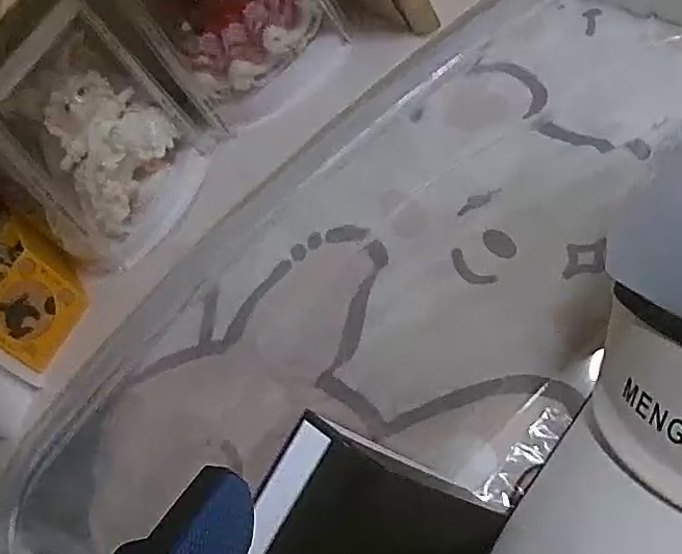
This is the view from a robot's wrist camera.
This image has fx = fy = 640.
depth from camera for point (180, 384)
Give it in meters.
roughly 0.473m
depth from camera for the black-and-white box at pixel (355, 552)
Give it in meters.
roughly 0.227m
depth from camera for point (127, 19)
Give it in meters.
roughly 0.508m
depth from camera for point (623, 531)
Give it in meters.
roughly 0.218m
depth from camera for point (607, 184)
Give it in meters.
roughly 0.389m
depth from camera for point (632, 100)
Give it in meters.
roughly 0.419m
